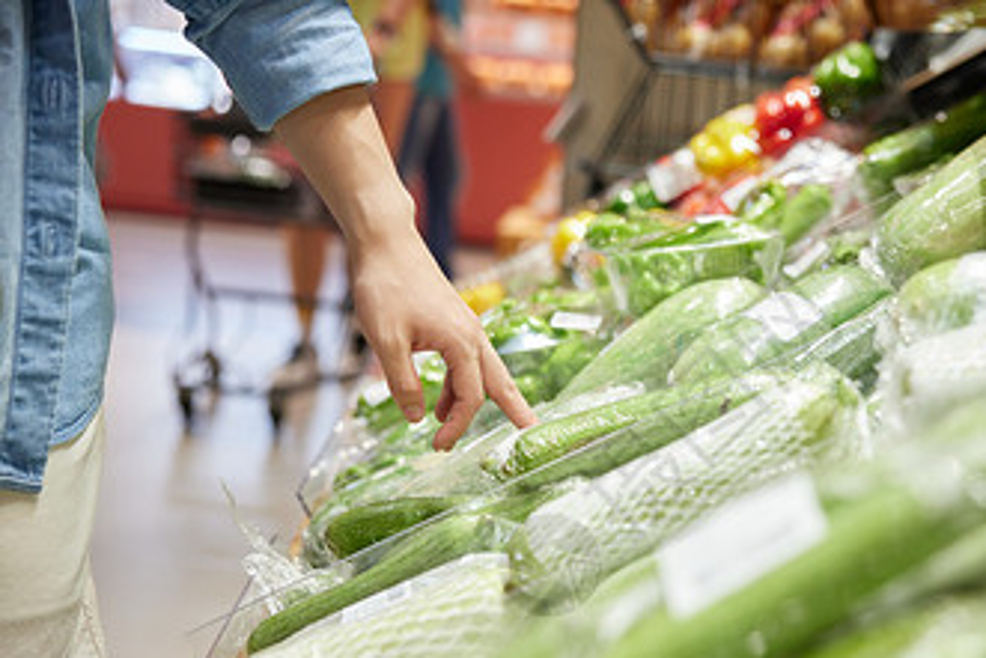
From the image, estimate how long the shopping cart at <239, 197> really is. Give it in m. Roughly is fine.
=> 0.8
At what distance from the camera does the shopping cart at <239, 197> appear in m? Roughly is fine.
=> 4.8
